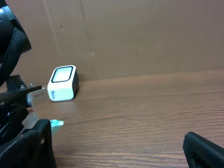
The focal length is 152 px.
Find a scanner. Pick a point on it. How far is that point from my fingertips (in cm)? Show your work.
Where the fingertips would meet: pixel (111, 139), depth ≈ 9.5 cm
Scanner: pixel (63, 84), depth ≈ 51.0 cm
Ahead = object depth − fingertip depth = 51.0 − 9.5 = 41.5 cm
Right of the fingertips ≈ -16.2 cm
Down from the fingertips ≈ -3.2 cm
Total distance = √(ahead² + right² + down²) = √(41.5² + (-16.2)² + (-3.2)²) = 44.7 cm
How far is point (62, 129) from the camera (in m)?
0.393
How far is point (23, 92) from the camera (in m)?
0.219
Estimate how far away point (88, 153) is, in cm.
31.3
